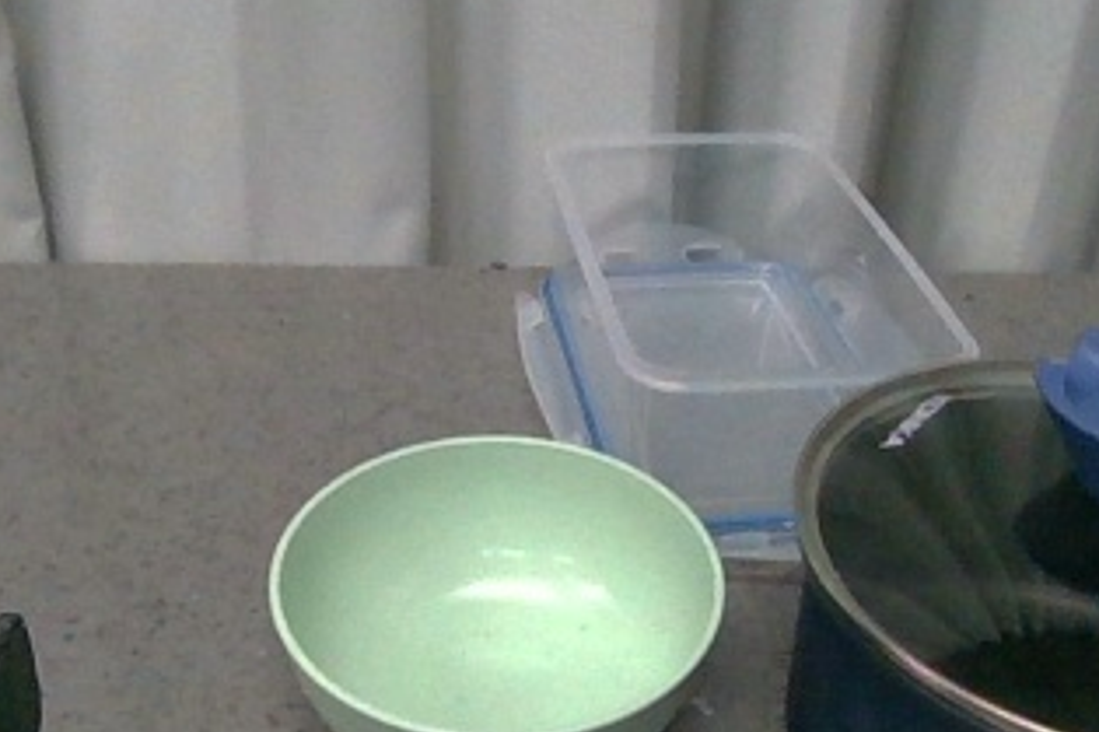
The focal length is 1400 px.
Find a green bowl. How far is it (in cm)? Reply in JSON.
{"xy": [498, 614], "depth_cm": 47.1}
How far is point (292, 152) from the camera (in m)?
0.67
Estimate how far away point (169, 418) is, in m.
0.59
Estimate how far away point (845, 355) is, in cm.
62.3
